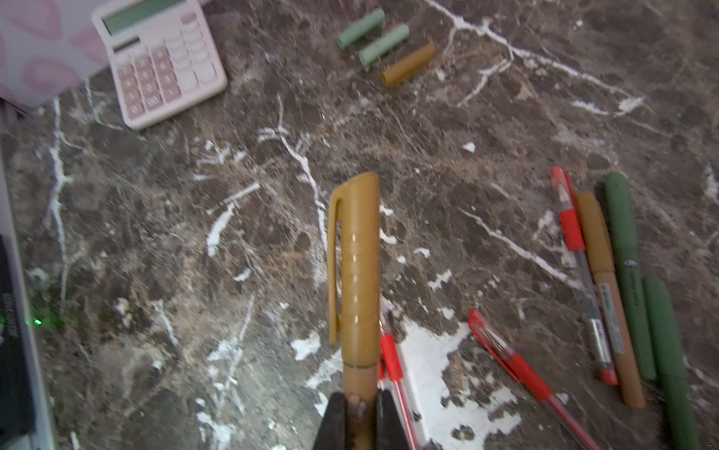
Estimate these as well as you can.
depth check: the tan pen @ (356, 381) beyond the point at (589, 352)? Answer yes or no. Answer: no
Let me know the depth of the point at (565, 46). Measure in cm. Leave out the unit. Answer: 27.7
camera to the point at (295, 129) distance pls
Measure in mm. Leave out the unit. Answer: 286
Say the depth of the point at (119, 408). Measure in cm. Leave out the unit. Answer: 22.4
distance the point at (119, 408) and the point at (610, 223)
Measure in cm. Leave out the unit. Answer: 41.2
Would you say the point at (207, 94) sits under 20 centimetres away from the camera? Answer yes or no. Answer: no
